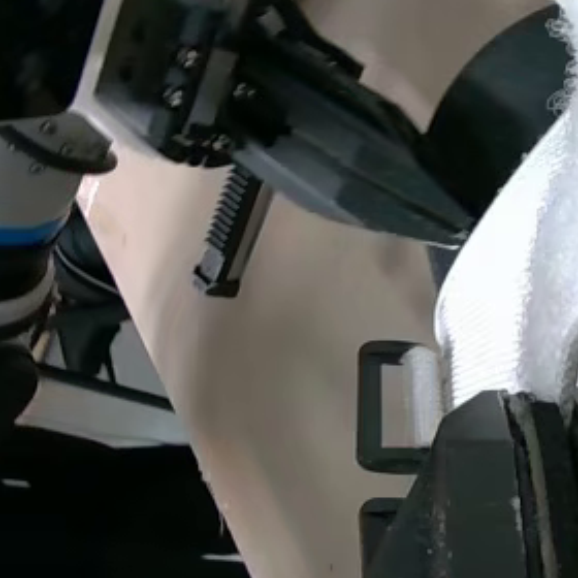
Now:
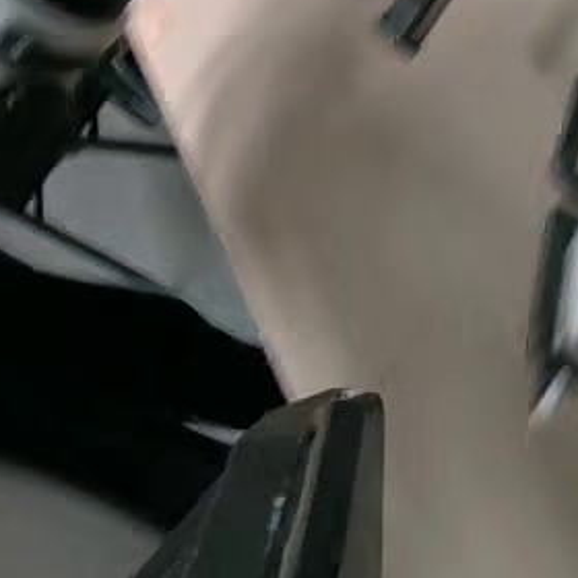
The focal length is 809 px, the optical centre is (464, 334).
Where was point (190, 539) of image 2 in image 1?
on the gripper
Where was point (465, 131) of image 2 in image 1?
[342, 325]
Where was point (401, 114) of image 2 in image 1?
[296, 313]
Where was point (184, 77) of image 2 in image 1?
[142, 291]
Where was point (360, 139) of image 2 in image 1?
[271, 339]
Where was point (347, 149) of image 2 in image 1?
[263, 350]
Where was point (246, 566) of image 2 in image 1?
on the gripper
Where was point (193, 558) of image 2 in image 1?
on the gripper
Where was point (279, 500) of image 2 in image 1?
on the gripper
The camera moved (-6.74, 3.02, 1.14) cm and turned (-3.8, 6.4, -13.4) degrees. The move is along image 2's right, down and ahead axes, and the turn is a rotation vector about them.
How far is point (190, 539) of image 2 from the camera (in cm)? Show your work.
Same point in image 1: it moves with the camera, so can't triangulate
Depth by eye ≈ 6.6 cm
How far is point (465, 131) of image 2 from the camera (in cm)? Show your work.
Same point in image 1: (342, 325)
Lens distortion: small
Without the rotation = (342, 325) rotated by (3.8, -6.4, 13.4) degrees = (260, 231)
Parallax in x = 260 - 465 = -205 px
Pixels from centre = 260 - 464 = -204 px
Depth = (focal length · move right - pixels from centre · move ahead) / parallax = (809 · (-6.74) - (-204) · 1.14) / (-205) = (-5452.66 - (-232.56)) / (-205) = -5220.1 / (-205) = 25.5 cm
